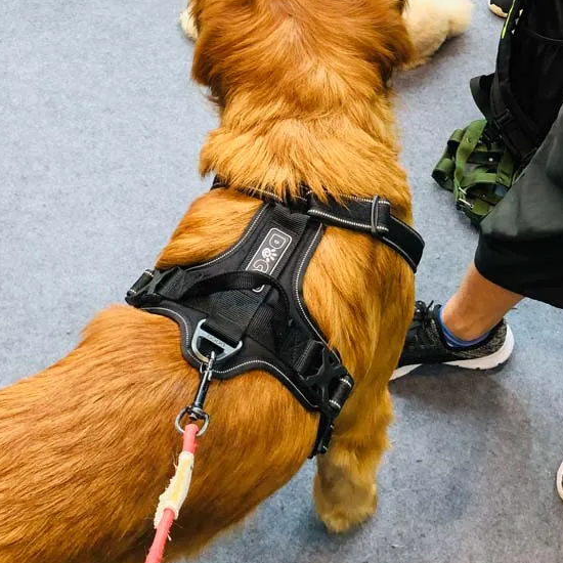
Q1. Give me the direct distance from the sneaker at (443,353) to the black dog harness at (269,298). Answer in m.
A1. 0.65 m

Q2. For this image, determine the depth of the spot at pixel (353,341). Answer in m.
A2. 1.29 m

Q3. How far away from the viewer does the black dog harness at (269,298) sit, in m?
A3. 1.24 m

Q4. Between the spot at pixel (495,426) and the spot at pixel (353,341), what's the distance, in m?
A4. 0.58 m

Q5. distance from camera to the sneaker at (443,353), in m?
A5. 1.80 m

